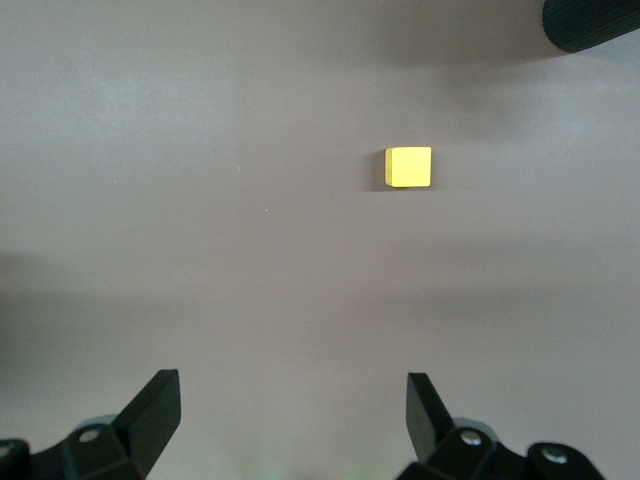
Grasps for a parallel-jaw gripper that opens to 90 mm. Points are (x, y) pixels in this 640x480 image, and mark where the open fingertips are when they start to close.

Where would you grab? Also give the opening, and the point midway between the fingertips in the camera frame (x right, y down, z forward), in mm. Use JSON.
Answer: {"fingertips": [[379, 166], [432, 166]], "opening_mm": 71, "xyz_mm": [111, -100, 517]}

